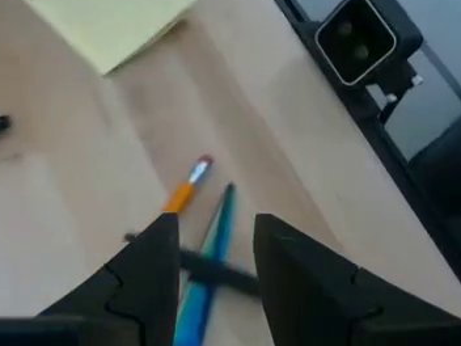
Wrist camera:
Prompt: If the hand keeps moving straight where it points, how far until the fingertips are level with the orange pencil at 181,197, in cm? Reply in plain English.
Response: Along where the gripper points, the separation between its tips and the orange pencil at 181,197 is 8.3 centimeters.

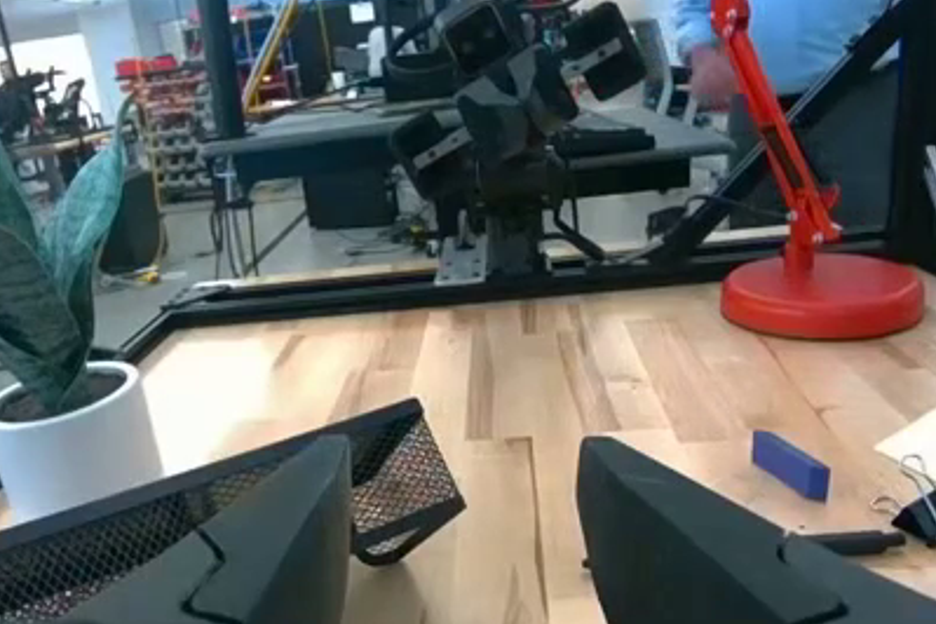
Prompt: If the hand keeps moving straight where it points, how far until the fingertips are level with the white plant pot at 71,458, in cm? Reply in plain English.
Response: Along where the gripper points, the separation between its tips and the white plant pot at 71,458 is 28.7 centimeters.

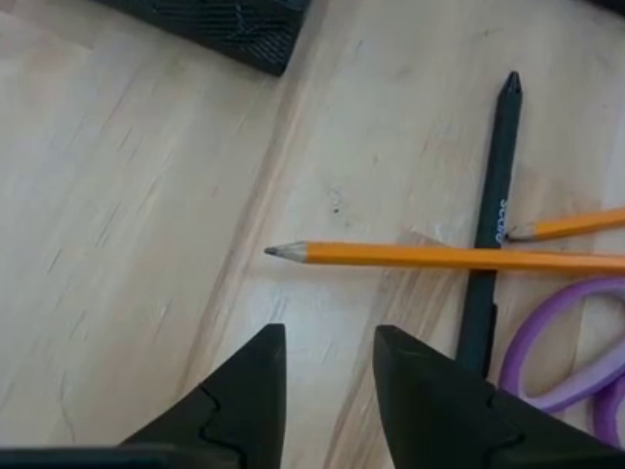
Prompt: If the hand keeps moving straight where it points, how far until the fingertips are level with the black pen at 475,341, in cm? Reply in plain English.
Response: Along where the gripper points, the separation between its tips and the black pen at 475,341 is 6.6 centimeters.

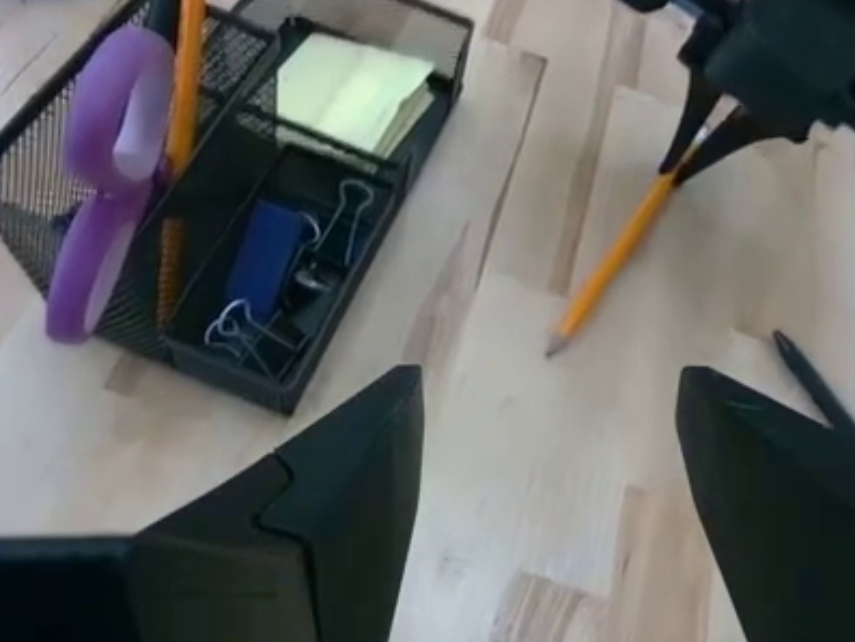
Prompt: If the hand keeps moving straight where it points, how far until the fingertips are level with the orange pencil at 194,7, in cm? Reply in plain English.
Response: Along where the gripper points, the separation between its tips and the orange pencil at 194,7 is 16.0 centimeters.

